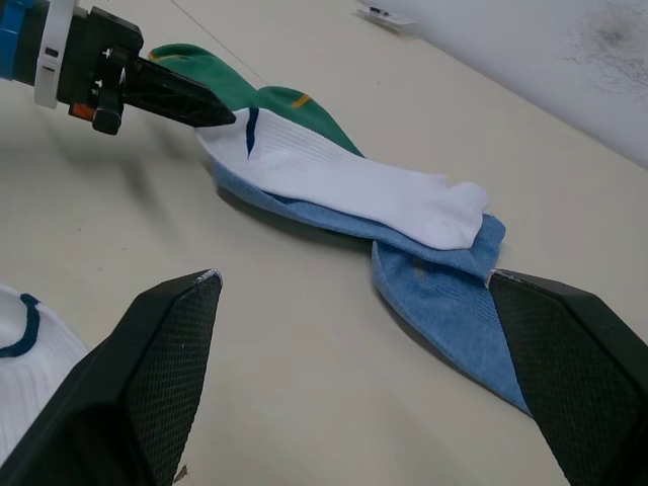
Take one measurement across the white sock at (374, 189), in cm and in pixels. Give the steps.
Actual size ≈ 21.6 cm
Edges: (203, 128), (480, 227)
Size in the image = √((480 - 203)² + (227 - 128)²) = 294 px
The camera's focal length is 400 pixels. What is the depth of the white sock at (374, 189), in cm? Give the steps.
Depth = focal length × actual size / size in the image = 400 × 21.6 / 294 = 29.4 cm
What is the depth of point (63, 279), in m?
0.203
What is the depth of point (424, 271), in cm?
26.2
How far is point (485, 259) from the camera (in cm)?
28.9
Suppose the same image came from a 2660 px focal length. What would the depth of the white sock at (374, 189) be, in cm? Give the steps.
Depth = focal length × actual size / size in the image = 2660 × 21.6 / 294 = 195.4 cm
